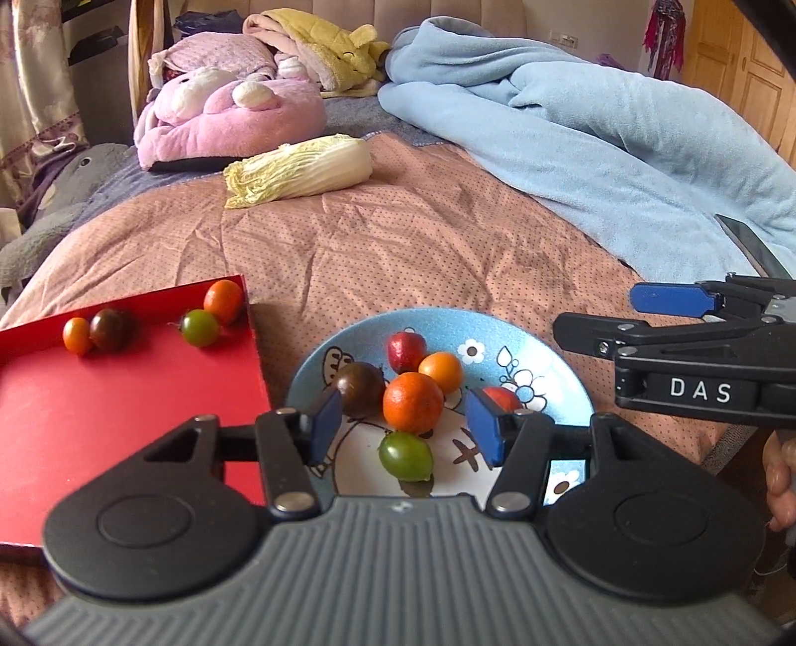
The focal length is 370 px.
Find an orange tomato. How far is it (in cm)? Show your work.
Position in the image: (413, 402)
Opposite edges: (383, 396), (442, 408)
Span in pixels = sqrt((442 - 383)^2 + (408 - 396)^2) = 60 px
True span: about 3.8 cm
Distance = focal length * true span / span in pixels = 370 * 3.8 / 60 = 23.4 cm
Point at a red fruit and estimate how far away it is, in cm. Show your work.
Position in the image: (407, 351)
Opposite edges: (387, 354), (426, 348)
Span in pixels = sqrt((426 - 387)^2 + (354 - 348)^2) = 39 px
True span: about 2.9 cm
Distance = focal length * true span / span in pixels = 370 * 2.9 / 39 = 27.5 cm
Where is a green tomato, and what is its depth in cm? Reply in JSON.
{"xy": [407, 458], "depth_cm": 20.0}
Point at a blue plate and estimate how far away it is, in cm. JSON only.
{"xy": [498, 353], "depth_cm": 28.8}
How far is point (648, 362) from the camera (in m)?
0.101
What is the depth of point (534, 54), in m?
0.588
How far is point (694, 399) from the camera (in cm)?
8.7
